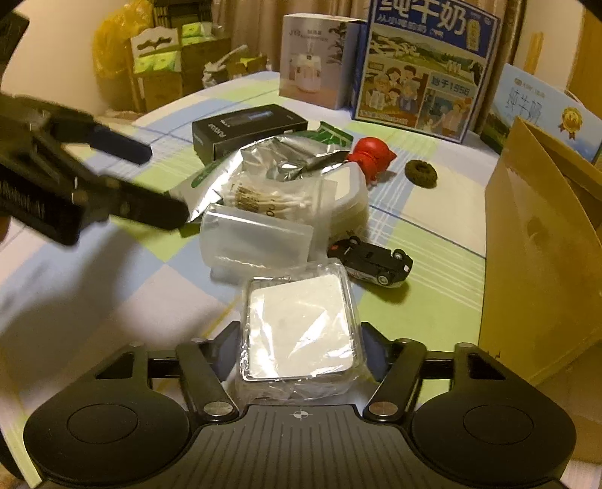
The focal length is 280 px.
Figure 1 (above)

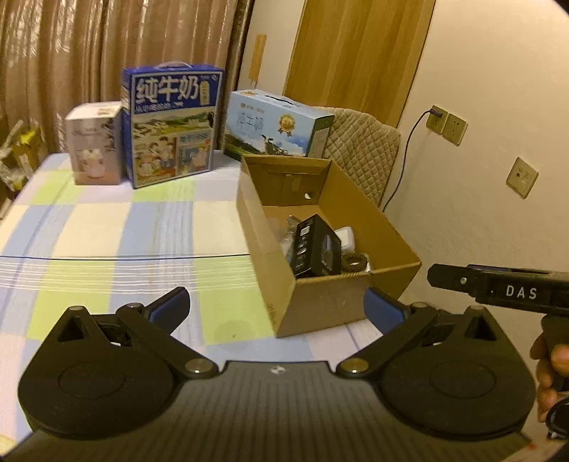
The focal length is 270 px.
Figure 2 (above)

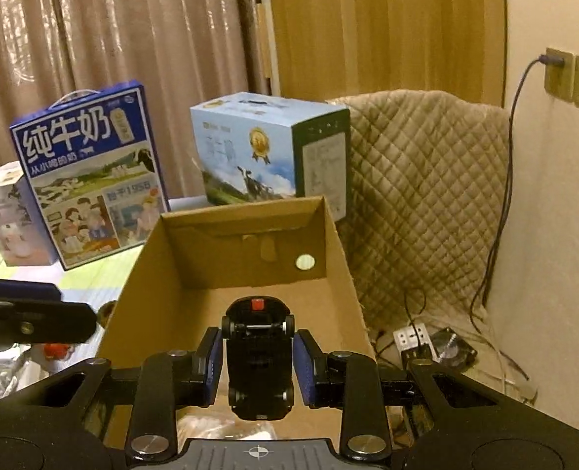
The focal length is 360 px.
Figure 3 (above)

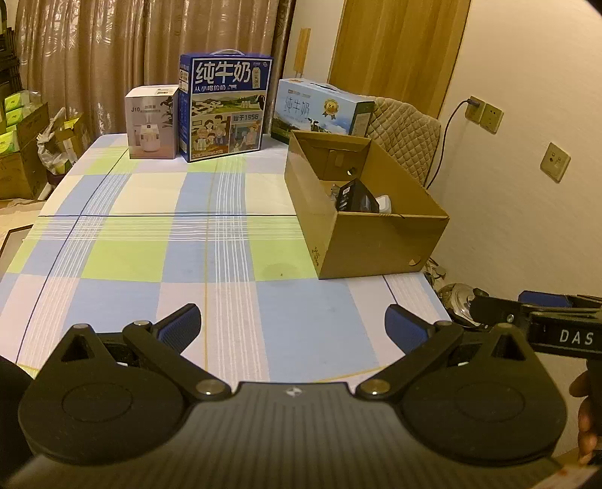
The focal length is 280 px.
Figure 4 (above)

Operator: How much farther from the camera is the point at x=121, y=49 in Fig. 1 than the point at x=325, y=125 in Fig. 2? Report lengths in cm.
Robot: 26.1 centimeters.
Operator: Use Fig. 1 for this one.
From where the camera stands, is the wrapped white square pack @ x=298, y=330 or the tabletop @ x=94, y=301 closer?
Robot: The wrapped white square pack.
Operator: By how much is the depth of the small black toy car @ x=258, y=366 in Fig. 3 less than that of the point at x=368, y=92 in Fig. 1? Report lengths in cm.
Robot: 26.3 centimeters.
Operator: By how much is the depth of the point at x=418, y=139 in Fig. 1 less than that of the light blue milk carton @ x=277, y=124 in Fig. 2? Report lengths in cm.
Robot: 22.5 centimeters.
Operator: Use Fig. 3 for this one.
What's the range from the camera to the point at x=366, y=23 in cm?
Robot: 60.1 centimeters.
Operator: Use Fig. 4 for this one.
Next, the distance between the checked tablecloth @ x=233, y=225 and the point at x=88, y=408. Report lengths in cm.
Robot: 48.3 centimeters.
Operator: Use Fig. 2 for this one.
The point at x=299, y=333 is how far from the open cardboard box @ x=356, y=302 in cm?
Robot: 9.5 centimeters.
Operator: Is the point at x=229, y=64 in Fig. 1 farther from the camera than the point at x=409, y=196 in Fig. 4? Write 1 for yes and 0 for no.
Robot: 1
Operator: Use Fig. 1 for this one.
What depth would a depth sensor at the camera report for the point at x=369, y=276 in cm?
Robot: 19.7 centimeters.
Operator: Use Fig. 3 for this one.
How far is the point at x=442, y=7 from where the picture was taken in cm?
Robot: 58.3 centimeters.
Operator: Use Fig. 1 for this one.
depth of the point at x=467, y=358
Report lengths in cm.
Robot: 7.3 centimeters.
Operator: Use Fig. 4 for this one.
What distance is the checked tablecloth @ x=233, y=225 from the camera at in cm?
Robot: 51.5 centimeters.
